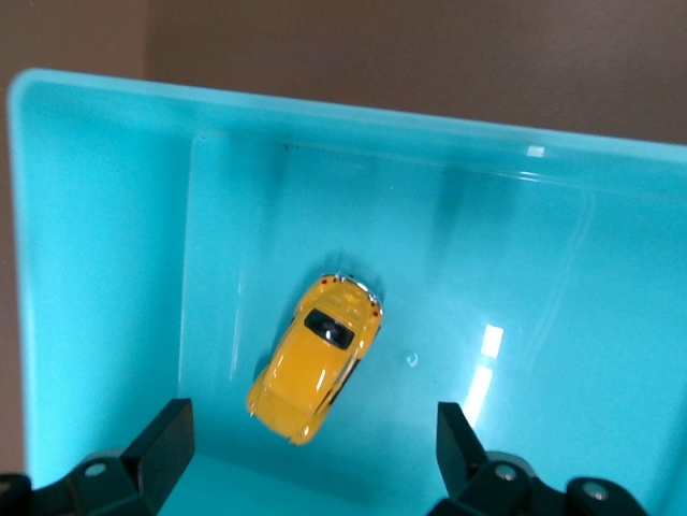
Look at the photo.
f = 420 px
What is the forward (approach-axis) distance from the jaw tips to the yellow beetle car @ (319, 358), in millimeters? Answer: Moving straight along its axis, the tool tip reaches the level of the yellow beetle car @ (319, 358) after 52 millimeters.
